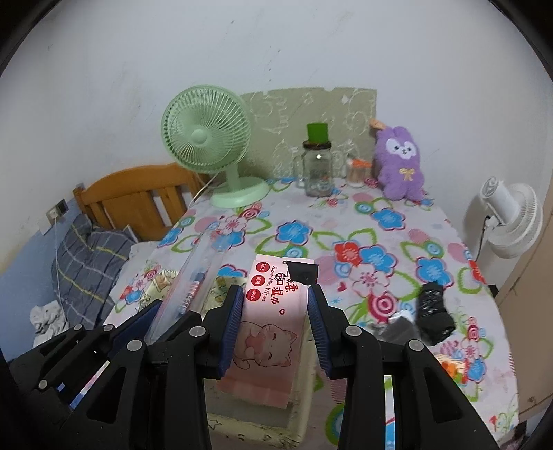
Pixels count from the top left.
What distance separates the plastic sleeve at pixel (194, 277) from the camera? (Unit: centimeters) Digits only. 14
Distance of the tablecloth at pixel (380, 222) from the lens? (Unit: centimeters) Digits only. 42
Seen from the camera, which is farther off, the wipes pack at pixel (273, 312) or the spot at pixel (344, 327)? wipes pack at pixel (273, 312)
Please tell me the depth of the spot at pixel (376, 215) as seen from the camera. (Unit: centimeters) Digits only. 44
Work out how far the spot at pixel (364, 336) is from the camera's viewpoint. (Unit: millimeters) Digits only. 72
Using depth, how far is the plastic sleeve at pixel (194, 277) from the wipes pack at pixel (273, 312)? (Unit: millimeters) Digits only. 67
